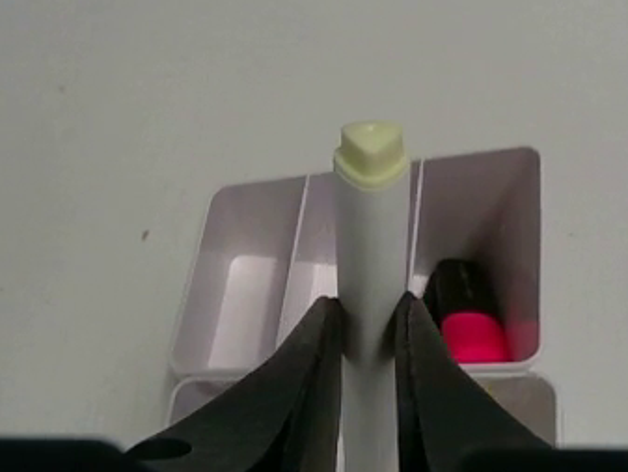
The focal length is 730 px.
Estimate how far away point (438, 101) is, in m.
0.472
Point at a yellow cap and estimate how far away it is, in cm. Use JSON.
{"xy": [371, 159], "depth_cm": 12.4}
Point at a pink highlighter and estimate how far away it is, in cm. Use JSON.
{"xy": [459, 297], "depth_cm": 34.3}
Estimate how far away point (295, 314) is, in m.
0.385
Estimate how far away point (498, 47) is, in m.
0.499
